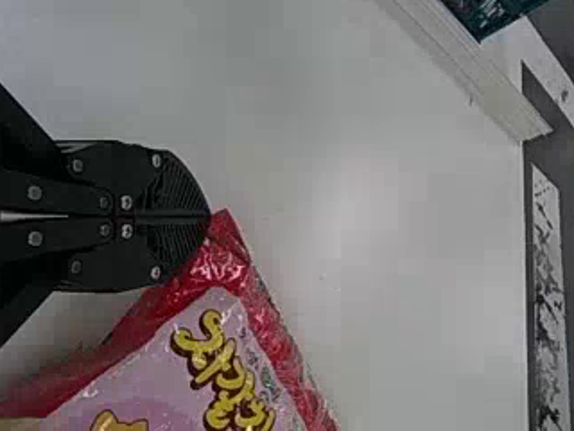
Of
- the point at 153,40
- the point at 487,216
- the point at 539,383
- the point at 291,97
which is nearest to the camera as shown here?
the point at 153,40

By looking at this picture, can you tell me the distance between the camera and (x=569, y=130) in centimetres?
296.2

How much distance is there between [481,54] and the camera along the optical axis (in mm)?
438

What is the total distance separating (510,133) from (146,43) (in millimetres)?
488

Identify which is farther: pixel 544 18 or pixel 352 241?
pixel 544 18

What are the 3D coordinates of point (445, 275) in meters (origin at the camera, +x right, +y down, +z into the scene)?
(0.156, 0.059, 0.368)

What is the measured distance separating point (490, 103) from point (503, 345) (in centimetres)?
30.5

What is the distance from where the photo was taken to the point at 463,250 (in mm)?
395

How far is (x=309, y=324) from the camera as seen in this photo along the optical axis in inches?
10.64

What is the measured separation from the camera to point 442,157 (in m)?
0.411

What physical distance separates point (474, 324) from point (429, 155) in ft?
0.590

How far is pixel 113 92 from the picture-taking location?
232mm

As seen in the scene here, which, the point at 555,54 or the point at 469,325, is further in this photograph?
the point at 555,54

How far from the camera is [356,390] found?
28.0cm

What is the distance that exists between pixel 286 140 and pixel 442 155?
207mm

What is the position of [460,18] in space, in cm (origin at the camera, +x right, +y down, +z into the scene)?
(22.2, -25.3, 47.7)

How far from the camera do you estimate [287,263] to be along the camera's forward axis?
0.271 metres
